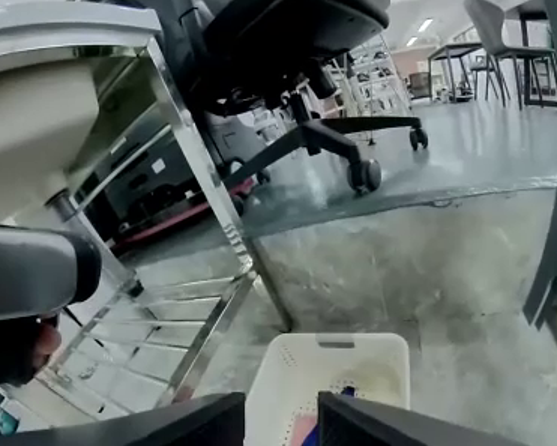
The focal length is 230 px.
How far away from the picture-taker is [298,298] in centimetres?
53.7

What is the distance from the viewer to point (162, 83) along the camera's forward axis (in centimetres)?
36.9

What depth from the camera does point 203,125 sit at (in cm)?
77.7

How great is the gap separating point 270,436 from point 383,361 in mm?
264

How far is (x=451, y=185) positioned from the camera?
0.357 m

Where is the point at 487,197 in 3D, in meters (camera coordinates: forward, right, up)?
(0.302, 0.340, 0.062)

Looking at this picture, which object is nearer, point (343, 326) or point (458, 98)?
point (343, 326)

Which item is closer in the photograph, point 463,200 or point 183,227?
point 463,200

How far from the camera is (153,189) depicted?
83.0cm

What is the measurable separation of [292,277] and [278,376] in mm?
223

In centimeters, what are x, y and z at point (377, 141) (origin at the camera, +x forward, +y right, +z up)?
(90.3, 40.0, 34.7)

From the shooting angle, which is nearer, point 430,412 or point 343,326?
point 430,412

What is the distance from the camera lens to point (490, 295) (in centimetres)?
35.3

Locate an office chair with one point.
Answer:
(281, 18)

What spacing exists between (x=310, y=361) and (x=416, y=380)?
22.4 centimetres

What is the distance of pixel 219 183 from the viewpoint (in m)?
0.447

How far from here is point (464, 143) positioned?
57.3cm

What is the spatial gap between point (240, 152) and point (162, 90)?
0.562 meters

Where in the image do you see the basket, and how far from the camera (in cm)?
[332, 346], 36.0 cm
